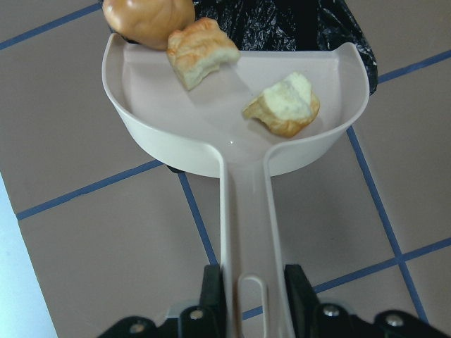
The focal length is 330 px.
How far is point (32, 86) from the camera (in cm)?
46.1
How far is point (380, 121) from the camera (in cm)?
44.4
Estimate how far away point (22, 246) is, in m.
0.46
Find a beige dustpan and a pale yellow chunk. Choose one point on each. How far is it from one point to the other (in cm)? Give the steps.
Beige dustpan: at (212, 133), depth: about 26.3 cm
Pale yellow chunk: at (286, 105), depth: about 25.8 cm
Gap across the image: about 6.2 cm
Depth gap = 26.3 - 25.8 = 0.5 cm
Distance = sqrt(gap across the image^2 + depth gap^2) = sqrt(6.2^2 + 0.5^2) = 6.2 cm
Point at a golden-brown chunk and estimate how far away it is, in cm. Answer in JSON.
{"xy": [201, 52], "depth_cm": 27.0}
